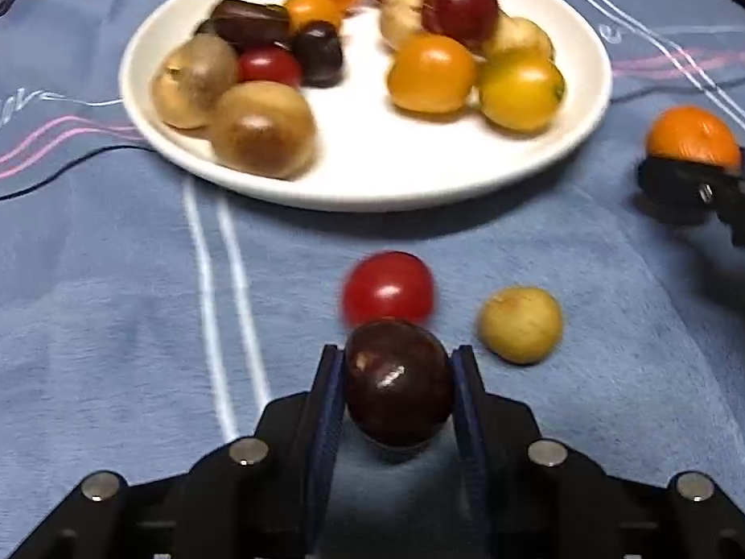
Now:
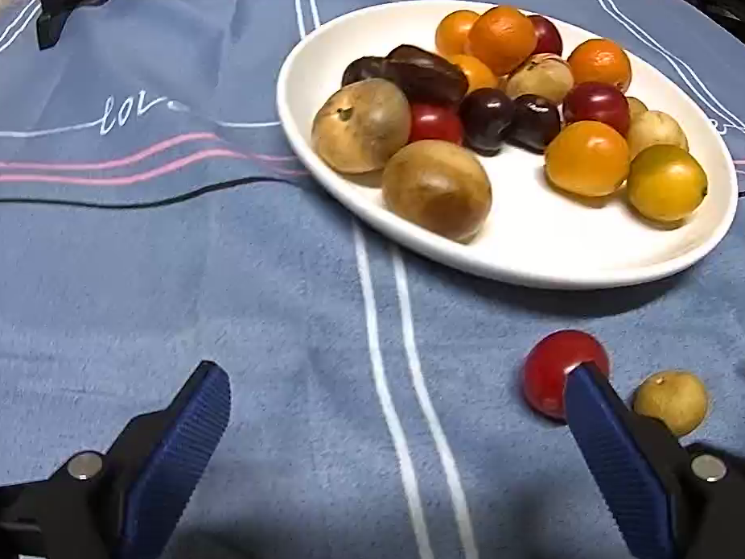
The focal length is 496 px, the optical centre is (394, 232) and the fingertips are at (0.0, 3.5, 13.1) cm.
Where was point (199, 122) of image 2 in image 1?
[68, 106]
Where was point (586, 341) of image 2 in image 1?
[405, 261]
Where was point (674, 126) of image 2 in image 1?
[534, 30]
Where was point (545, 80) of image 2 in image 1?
[403, 7]
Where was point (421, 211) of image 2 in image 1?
[236, 152]
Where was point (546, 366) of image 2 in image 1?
[359, 292]
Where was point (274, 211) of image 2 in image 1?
[121, 176]
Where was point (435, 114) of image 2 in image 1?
[268, 57]
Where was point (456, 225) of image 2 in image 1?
[275, 162]
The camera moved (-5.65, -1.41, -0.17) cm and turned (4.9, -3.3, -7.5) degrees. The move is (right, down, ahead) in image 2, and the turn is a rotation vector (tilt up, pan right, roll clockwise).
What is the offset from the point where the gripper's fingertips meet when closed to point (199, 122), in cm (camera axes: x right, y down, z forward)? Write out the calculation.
Same point in image 1: (68, 106)
Lens distortion: too large to triangulate
Estimated depth: about 24.3 cm
Right of the camera: about -10.3 cm
Down from the camera: about -5.8 cm
Offset = (right, down, depth) - fingertips = (-10.3, -5.8, 24.3) - (0.0, 3.5, 13.1) = (-10.3, -9.3, 11.2) cm
Between the fingers? no
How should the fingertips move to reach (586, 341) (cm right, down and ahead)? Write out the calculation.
Same point in image 1: (405, 261)
Lens distortion: too large to triangulate
Estimated depth: about 15.7 cm
Right of the camera: about 6.5 cm
Down from the camera: about 3.7 cm
Offset = (right, down, depth) - fingertips = (6.5, 3.7, 15.7) - (0.0, 3.5, 13.1) = (6.5, 0.2, 2.6) cm
Between the fingers? no
